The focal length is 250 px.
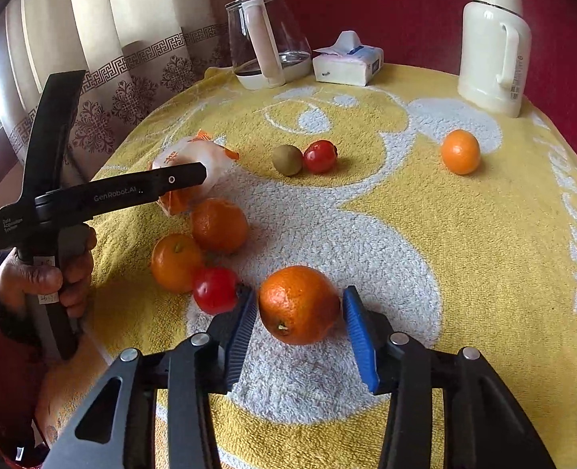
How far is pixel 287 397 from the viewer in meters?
0.104

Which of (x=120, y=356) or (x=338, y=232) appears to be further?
(x=338, y=232)

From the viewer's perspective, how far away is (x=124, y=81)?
0.444 meters

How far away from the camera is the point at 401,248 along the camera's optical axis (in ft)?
0.487

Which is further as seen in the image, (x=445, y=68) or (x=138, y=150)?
(x=445, y=68)

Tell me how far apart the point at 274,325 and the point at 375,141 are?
0.203m

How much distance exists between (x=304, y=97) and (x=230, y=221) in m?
0.261

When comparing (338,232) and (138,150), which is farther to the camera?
(138,150)

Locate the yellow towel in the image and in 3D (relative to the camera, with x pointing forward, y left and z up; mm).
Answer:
[481,229], at (141, -142, 3)

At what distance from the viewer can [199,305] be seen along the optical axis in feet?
0.435

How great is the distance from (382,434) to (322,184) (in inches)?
7.14

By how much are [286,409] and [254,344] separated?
0.041 m

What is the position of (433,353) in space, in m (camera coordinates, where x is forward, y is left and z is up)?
(0.070, -0.052, -0.043)

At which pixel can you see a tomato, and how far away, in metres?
[215, 289], 0.130 metres

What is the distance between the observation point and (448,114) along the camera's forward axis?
0.794 ft

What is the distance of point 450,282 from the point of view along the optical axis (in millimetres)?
125

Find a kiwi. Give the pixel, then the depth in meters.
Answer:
(287,159), 0.201 meters

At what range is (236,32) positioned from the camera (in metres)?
0.336

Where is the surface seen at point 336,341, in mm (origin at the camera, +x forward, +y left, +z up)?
(121, -25, -57)

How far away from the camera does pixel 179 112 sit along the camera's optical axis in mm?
386

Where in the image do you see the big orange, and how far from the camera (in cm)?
[298,304], 10.3 cm
